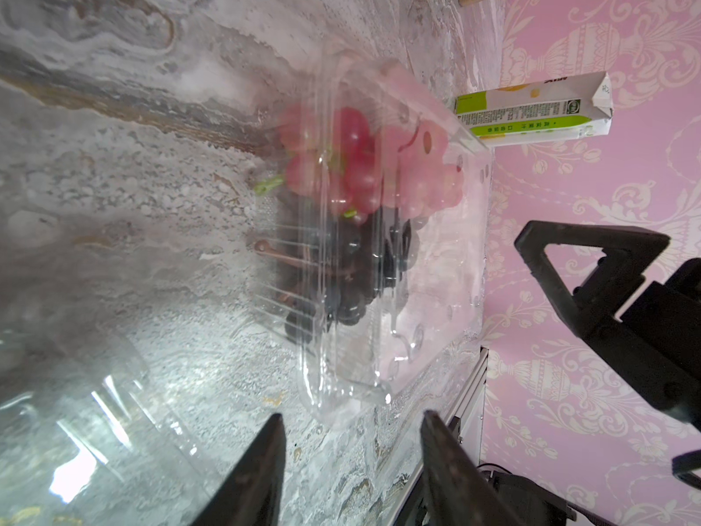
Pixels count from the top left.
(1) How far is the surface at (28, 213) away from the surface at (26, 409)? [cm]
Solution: Around 5.5 cm
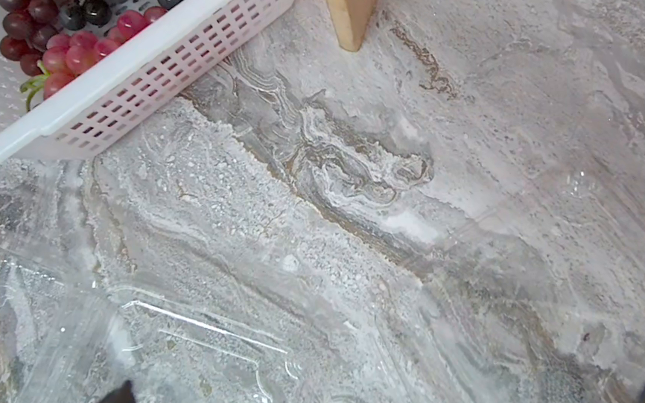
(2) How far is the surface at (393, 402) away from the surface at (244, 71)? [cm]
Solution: Around 23.3 cm
